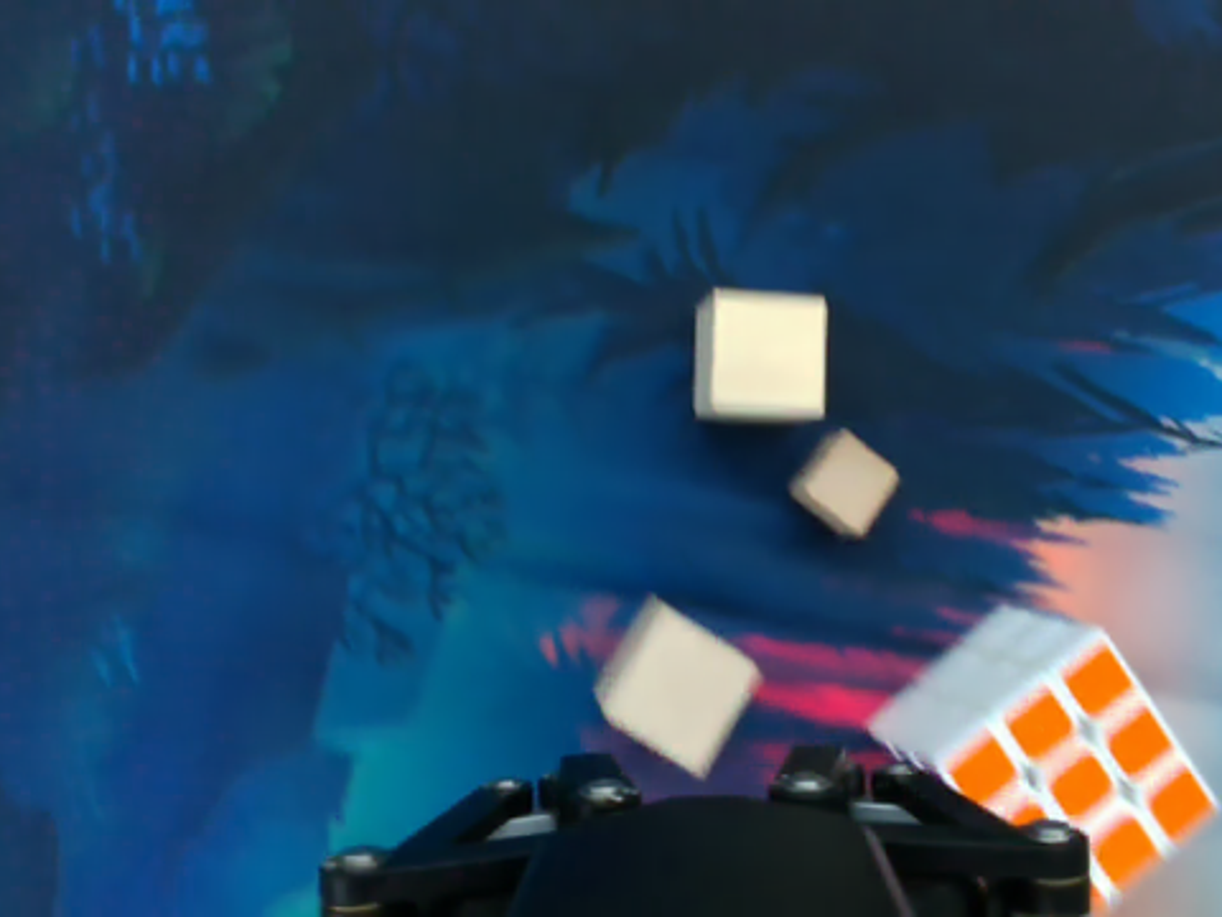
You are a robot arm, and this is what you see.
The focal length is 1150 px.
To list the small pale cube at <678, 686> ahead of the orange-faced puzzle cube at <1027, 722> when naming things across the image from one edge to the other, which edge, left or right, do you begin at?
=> Left.
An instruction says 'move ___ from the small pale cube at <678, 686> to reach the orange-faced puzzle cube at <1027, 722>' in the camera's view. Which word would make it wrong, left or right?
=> Left.
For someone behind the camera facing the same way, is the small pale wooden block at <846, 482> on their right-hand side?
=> Yes.
